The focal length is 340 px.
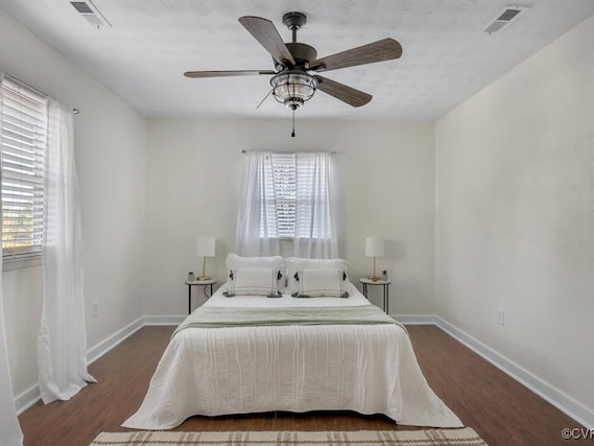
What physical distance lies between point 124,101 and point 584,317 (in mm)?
4465

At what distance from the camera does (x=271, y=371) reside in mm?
2270

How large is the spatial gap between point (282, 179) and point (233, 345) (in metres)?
2.49

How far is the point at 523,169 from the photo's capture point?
9.37 ft

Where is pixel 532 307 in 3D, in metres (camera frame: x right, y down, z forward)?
(1.86, 0.67, 2.73)

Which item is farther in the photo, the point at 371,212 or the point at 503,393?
the point at 371,212

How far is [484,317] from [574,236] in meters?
1.31

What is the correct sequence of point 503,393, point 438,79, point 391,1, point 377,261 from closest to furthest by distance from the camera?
point 391,1, point 503,393, point 438,79, point 377,261

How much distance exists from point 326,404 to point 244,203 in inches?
102

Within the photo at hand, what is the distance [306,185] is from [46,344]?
301 centimetres

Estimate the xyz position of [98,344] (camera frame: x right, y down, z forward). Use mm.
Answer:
(-1912, 1167, 3298)

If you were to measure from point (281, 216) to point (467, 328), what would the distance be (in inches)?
95.8

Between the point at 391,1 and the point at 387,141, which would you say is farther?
the point at 387,141

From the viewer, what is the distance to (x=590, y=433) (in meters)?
2.12

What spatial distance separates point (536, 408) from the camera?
7.90 feet

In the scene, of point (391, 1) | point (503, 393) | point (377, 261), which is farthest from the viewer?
point (377, 261)

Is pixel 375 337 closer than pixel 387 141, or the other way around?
pixel 375 337

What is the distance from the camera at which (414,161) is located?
4.46m

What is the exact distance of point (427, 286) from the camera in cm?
445

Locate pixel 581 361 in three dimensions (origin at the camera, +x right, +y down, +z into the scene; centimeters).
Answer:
(187, 91, 228)

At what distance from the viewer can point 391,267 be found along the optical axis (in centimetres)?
441

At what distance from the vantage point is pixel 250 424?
2202mm

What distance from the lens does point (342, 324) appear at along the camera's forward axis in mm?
2394
